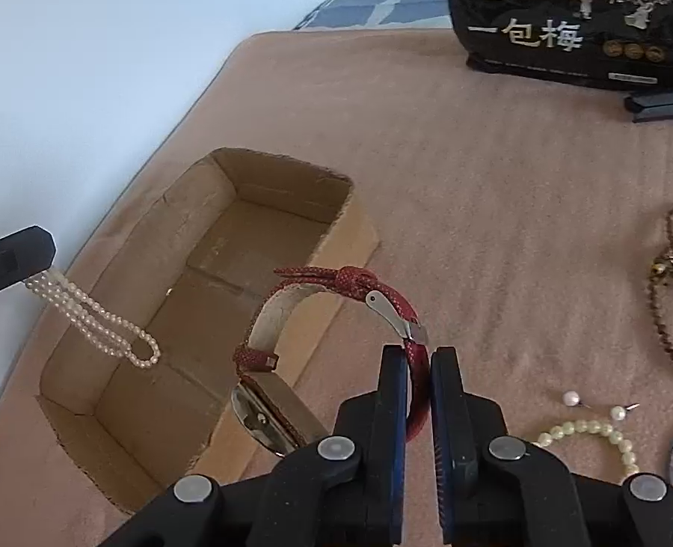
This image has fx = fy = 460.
Which is further off, the open brown cardboard box at <287, 174> or the spot at pixel <65, 435>?
=> the open brown cardboard box at <287, 174>
From this vantage point, how far off is the black printed bag at <579, 17>? In inches, please.
=> 12.5 in
Could you check which is nearer to the camera, the metal case at <282, 397> or the pink blanket at <556, 182>?
=> the metal case
Estimate the distance from the camera to the spot at pixel <148, 37>. In inches, please.
=> 19.6 in
How far is the spot at pixel <81, 72> from me, looking through this camera? In inches, please.
=> 17.3 in
the depth at the spot at pixel <274, 503>? In inches, please.
=> 2.5 in
So how far away from us is the spot at pixel <31, 153> in this picture? In inches, please.
=> 16.5 in
Can you tell how far the spot at pixel <127, 377> is from the camera? In inches, please.
=> 13.9 in
